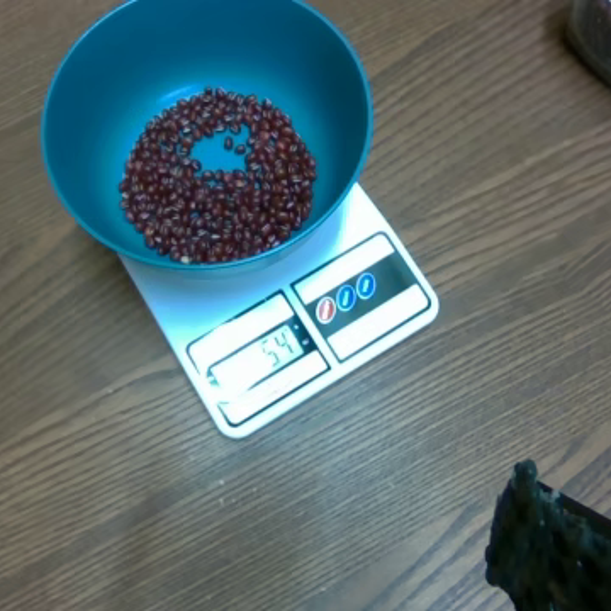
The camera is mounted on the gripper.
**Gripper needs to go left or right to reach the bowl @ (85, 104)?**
left

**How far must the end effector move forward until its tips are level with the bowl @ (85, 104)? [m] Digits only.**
0.253

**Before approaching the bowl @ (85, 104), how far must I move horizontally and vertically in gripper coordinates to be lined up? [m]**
0.085 to the left, then 0.039 up

